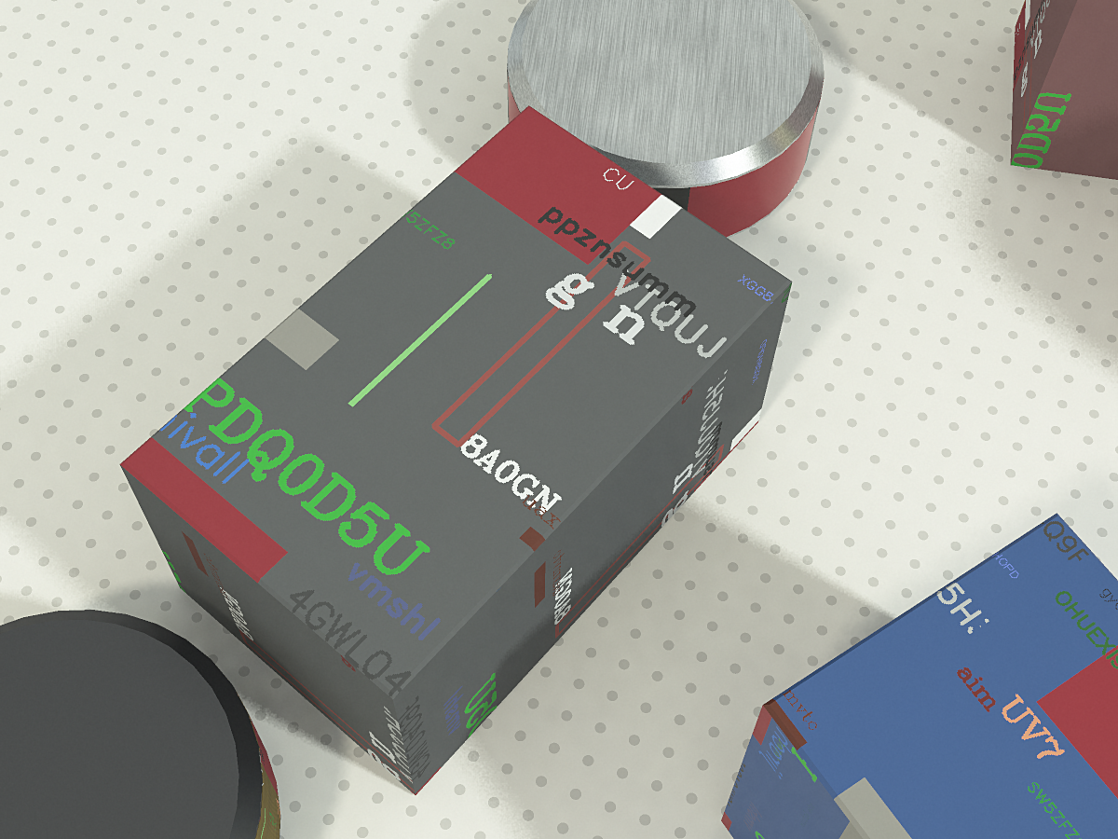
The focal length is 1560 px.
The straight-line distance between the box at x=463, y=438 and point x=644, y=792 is 9.3 cm.
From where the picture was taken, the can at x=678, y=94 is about 40.8 cm away.
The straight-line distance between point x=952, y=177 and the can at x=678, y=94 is 8.7 cm.
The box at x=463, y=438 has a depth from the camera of 32.3 cm.
